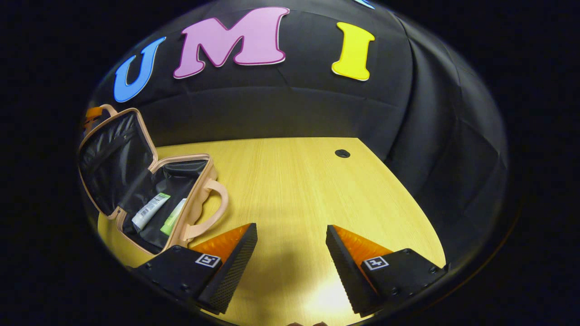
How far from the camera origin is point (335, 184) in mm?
361

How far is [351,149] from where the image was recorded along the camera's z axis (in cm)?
51.4

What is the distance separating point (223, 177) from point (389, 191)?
1.533 feet

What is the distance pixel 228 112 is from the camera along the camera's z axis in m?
0.432

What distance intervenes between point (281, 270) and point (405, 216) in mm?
313

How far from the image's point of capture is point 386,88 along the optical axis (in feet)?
1.348

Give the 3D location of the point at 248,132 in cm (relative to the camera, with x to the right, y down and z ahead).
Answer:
(-16.2, -14.7, 51.6)

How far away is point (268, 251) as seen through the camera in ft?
0.703

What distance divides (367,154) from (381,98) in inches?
11.01

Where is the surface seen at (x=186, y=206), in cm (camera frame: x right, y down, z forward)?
(-19.1, 8.2, 20.7)

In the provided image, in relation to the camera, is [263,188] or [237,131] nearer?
[263,188]

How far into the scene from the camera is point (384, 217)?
0.263 meters

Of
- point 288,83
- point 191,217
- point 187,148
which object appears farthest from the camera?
point 187,148

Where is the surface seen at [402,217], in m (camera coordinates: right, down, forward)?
(0.270, 0.138, 0.254)

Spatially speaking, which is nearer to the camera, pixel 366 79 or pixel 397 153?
pixel 366 79

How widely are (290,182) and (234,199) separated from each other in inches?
5.87

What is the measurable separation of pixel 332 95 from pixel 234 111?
0.338m

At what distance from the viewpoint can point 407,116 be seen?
49.8 centimetres

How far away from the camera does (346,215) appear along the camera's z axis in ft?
0.920

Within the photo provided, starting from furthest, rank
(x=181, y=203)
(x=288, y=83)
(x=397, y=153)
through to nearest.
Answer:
(x=397, y=153)
(x=288, y=83)
(x=181, y=203)

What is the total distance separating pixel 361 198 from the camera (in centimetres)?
31.8

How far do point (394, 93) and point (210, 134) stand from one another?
0.794 m

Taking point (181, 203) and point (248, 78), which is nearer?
point (181, 203)
